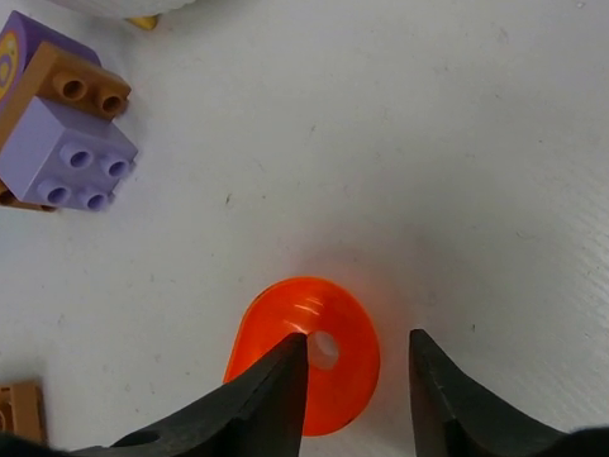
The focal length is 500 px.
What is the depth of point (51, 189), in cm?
17.2
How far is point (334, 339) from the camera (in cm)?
15.2
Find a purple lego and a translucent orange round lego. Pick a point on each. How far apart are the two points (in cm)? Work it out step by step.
Purple lego: at (65, 158), depth: about 16.8 cm
Translucent orange round lego: at (313, 305), depth: about 14.9 cm
Offset across the image: about 10.0 cm
Depth offset = 16.8 - 14.9 = 1.9 cm
Total distance = sqrt(offset across the image^2 + depth offset^2) = sqrt(10.0^2 + 1.9^2) = 10.2 cm
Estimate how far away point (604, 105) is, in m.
0.139
